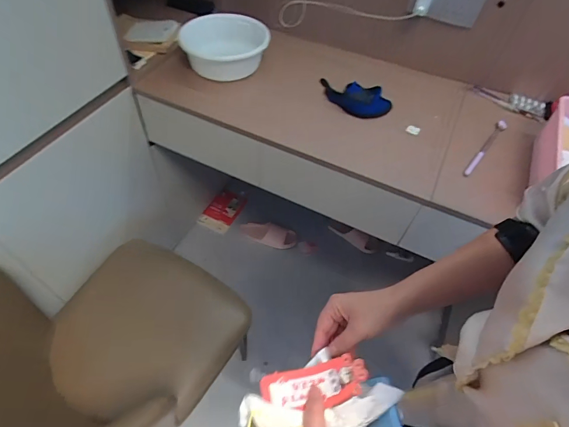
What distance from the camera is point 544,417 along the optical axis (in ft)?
0.669

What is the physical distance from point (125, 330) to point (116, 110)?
0.591m

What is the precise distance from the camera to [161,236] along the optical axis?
4.841 ft

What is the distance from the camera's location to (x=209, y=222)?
5.309 ft

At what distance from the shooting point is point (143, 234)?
1438 millimetres

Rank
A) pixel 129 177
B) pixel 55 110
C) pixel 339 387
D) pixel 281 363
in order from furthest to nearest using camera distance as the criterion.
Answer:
pixel 281 363 > pixel 129 177 > pixel 55 110 > pixel 339 387

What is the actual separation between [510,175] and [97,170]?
1187 mm

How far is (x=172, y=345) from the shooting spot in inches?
35.40

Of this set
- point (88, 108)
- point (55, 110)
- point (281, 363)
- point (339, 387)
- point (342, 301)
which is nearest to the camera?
point (339, 387)

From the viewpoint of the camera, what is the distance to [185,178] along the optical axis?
1289 mm

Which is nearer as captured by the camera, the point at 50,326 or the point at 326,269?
the point at 50,326

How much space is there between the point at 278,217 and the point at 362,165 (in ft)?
2.407

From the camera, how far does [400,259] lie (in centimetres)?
155.3

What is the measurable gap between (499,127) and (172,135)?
0.854 metres

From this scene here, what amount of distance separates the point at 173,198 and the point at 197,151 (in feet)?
1.268

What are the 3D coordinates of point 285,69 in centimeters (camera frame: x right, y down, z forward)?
(0.1, -41.9, 101.3)

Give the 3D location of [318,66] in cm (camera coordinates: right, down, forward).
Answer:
(9.8, -43.7, 103.9)

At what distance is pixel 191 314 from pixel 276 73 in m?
0.721

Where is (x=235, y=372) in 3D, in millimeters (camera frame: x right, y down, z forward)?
(-201, 644, 1393)

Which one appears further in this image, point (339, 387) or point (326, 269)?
point (326, 269)

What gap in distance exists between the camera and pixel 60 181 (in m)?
1.136

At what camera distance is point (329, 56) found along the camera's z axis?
3.483 feet

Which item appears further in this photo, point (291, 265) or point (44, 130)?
point (291, 265)
